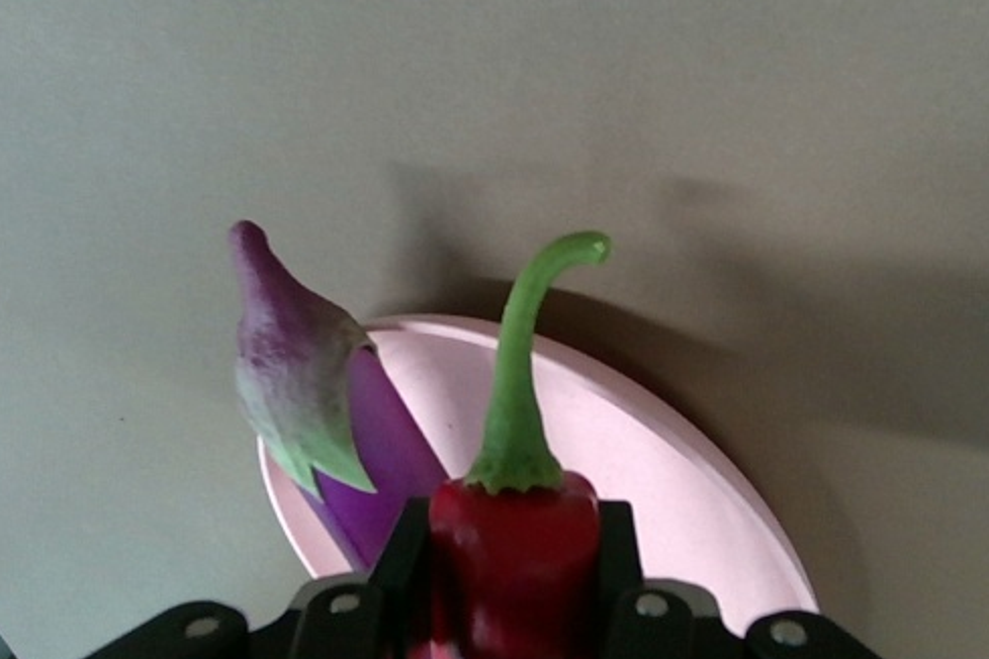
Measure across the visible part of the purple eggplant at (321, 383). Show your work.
True span ≈ 3.5 cm
Endpoints: (253, 428), (375, 349)
Apparent span = √((375 - 253)² + (428 - 349)²) = 145 px
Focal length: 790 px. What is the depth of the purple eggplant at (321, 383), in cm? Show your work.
Depth = focal length × true span / apparent span = 790 × 3.5 / 145 = 19.1 cm
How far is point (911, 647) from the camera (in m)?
0.224
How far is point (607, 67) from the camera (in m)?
0.176
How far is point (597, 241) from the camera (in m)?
0.180
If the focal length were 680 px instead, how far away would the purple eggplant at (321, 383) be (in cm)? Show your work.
Depth = focal length × true span / apparent span = 680 × 3.5 / 145 = 16.4 cm
